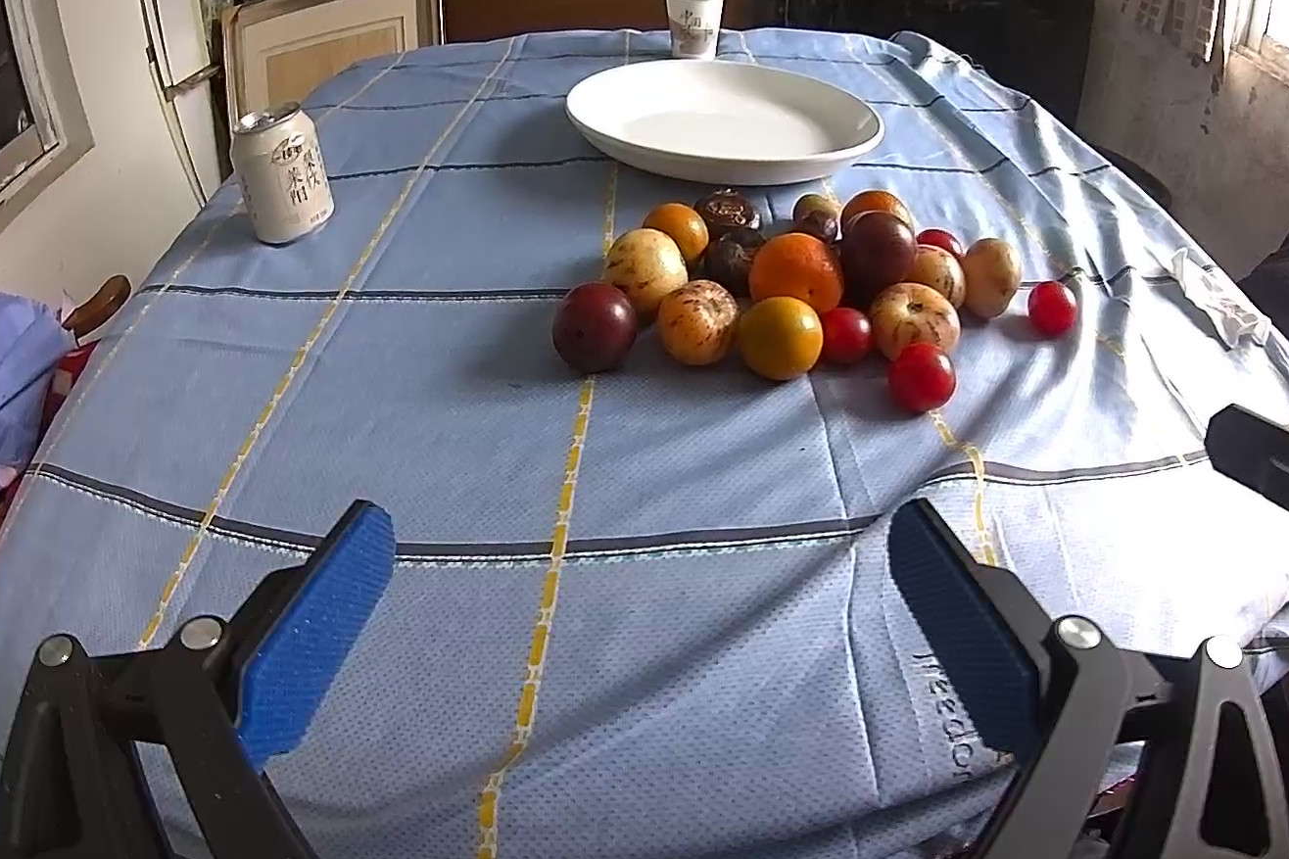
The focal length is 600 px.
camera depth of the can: 34 centimeters
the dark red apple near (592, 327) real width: 4 centimeters
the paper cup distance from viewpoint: 63 centimeters
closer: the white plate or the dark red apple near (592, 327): the dark red apple
